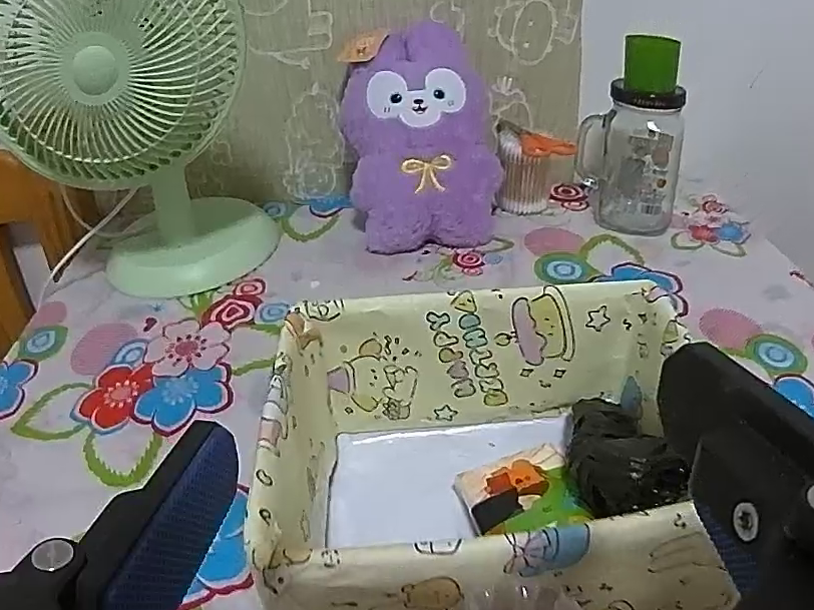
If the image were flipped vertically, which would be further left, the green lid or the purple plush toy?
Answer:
the purple plush toy
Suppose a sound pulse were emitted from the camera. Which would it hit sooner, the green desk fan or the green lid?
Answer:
the green desk fan
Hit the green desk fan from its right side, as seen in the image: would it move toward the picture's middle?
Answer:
no
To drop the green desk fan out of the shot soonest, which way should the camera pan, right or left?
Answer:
right
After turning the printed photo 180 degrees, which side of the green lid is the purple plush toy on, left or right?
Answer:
right
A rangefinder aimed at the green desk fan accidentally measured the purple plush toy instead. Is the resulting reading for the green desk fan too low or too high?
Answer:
too high
